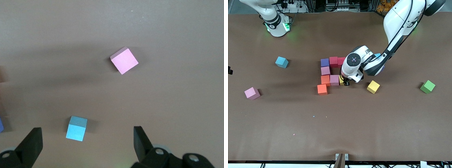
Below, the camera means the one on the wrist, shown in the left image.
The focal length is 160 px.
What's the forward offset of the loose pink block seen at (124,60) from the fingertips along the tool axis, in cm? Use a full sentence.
The forward distance from the fingertips along the gripper's axis to the loose pink block seen at (124,60) is 32.2 centimeters.

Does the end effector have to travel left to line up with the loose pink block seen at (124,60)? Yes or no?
no

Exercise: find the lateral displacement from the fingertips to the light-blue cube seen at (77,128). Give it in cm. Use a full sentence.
To be in line with the light-blue cube seen at (77,128), the fingertips should slide 6.2 centimeters to the left.

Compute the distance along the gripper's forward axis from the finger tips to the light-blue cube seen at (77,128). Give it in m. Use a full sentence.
The along-axis distance from the fingertips to the light-blue cube seen at (77,128) works out to 0.365 meters.

